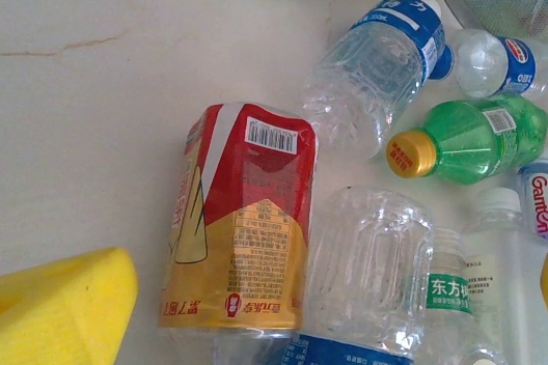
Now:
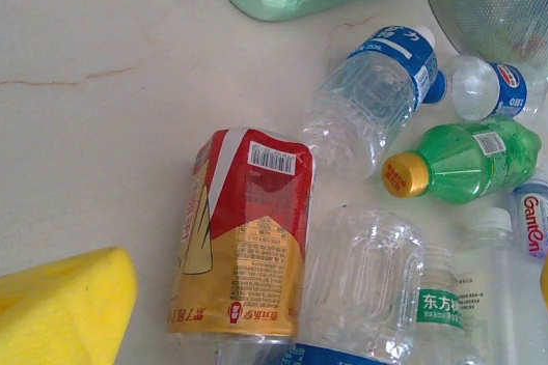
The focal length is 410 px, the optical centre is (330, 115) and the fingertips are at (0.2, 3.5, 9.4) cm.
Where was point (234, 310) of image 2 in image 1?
[232, 303]
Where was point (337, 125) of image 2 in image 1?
[341, 101]
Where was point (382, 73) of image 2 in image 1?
[388, 44]
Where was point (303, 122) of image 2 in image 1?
[303, 98]
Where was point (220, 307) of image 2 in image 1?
[216, 299]
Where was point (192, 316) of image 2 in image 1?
[186, 310]
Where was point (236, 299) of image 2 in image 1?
[234, 290]
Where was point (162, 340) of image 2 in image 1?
[153, 335]
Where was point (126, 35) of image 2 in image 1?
[108, 2]
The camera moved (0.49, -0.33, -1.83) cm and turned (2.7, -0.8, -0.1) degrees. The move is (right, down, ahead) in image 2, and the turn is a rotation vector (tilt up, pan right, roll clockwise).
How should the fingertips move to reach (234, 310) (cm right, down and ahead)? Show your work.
In image 1: (232, 303)
Lens distortion: small
With the camera's turn undone = (232, 303) rotated by (-2.7, 0.8, 0.1) degrees = (235, 326)
Shift in y = 326 - 310 = 16 px
Pixels from centre = 326 - 115 = 211 px
Depth = (focal length * move down - pixels from centre * move ahead) / shift = (410 * (-0.33) - 211 * (-1.83)) / 16 = (-135.3 - (-386.13)) / 16 = 250.83 / 16 = 15.7 cm
Right of the camera = (x - centre x) * depth / focal length = (234 - 330) * 15.7 / 410 = -3.7 cm
Down from the camera = (y - centre y) * depth / focal length = (310 - 115) * 15.7 / 410 = 7.5 cm
From the fingertips = (right, down, depth) - fingertips = (-3.7, 7.5, 15.7) - (0.2, 3.5, 9.4) = (-3.9, 4.0, 6.3) cm
Between the fingers? no
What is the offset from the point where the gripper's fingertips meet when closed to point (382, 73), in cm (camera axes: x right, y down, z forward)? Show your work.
In image 1: (388, 44)
Lens distortion: small
With the camera's turn undone = (388, 44) rotated by (-2.7, 0.8, 0.1) degrees = (394, 64)
Shift in x = 394 - 382 = 12 px
Pixels from centre = 394 - 330 = 64 px
Depth = (focal length * move right - pixels from centre * move ahead) / shift = (410 * 0.49 - 64 * (-1.83)) / 12 = (200.9 - (-117.12)) / 12 = 318.02 / 12 = 26.5 cm
Right of the camera = (x - centre x) * depth / focal length = (382 - 330) * 26.5 / 410 = 3.4 cm
Down from the camera = (y - centre y) * depth / focal length = (73 - 115) * 26.5 / 410 = -2.7 cm
From the fingertips = (right, down, depth) - fingertips = (3.4, -2.7, 26.5) - (0.2, 3.5, 9.4) = (3.2, -6.2, 17.1) cm
Between the fingers? no
